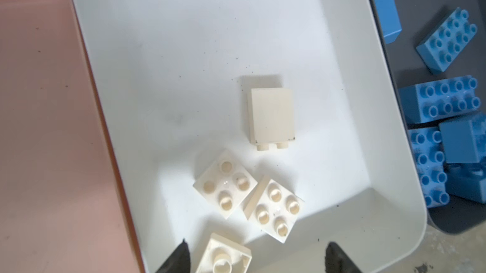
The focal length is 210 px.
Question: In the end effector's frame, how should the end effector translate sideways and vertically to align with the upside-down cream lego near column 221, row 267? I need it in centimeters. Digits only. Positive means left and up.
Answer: (2.5, -6.4)

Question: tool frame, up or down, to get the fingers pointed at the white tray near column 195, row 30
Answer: up

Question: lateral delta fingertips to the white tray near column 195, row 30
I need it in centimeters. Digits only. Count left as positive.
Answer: 4.6

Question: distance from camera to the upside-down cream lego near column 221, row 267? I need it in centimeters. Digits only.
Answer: 15.4

